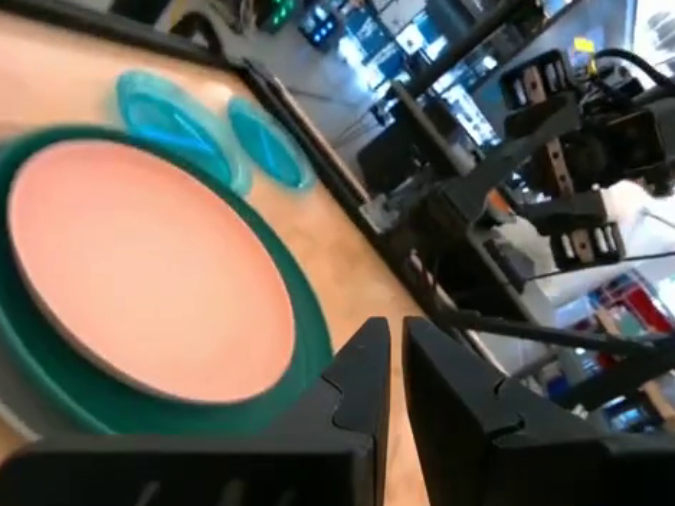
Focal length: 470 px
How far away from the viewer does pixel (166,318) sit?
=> I'd say 11.5 in.
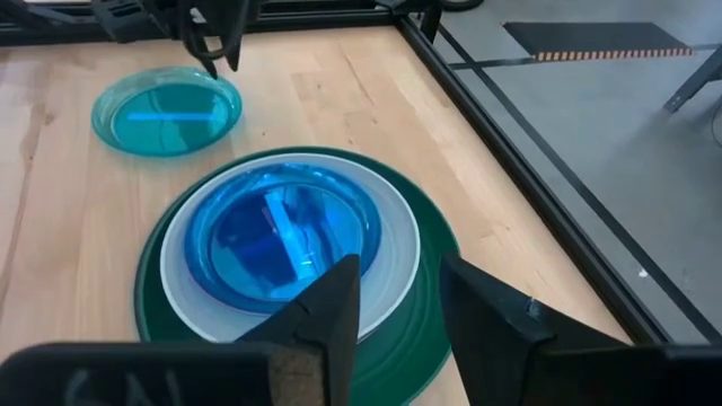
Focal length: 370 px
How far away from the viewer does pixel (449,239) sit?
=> I'd say 12.4 in.
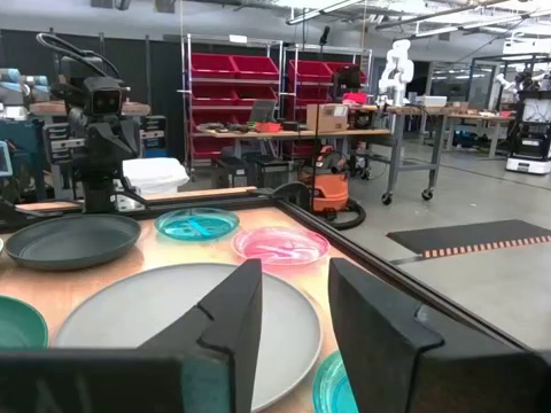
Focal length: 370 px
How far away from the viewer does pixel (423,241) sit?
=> I'd say 120.8 in.
